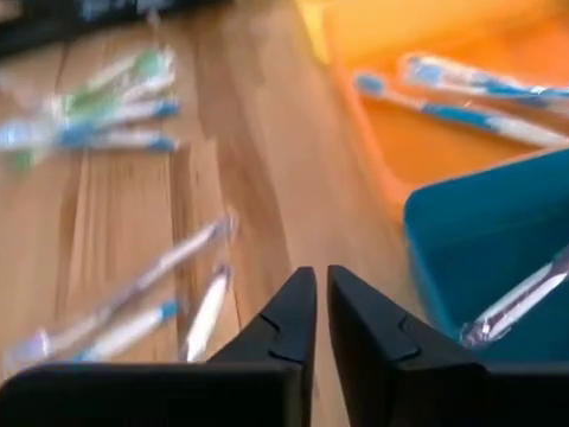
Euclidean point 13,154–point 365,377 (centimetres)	44
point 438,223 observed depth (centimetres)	24
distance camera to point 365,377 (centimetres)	7
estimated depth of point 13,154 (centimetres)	39
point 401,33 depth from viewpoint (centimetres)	34
